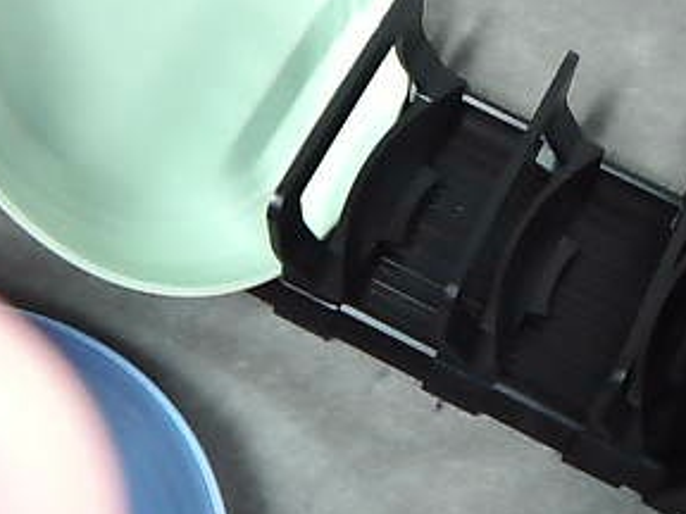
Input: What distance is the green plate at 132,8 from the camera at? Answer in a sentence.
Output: The camera's distance to the green plate at 132,8 comes out to 36.4 cm.
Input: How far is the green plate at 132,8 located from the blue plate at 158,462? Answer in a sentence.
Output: Taking depth into account, the green plate at 132,8 and the blue plate at 158,462 are 15.0 cm apart.
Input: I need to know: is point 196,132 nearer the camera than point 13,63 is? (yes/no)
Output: No
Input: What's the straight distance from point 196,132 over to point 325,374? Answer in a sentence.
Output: The 3D distance between point 196,132 and point 325,374 comes to 9.8 cm.
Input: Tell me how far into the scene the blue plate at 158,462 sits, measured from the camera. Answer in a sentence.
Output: The picture puts the blue plate at 158,462 at a depth of 36.5 cm.
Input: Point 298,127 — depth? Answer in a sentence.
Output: Point 298,127 appears at a camera distance of 41.3 cm.
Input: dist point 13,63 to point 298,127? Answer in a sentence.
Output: A string stretched from point 13,63 to point 298,127 would measure 11.4 cm.
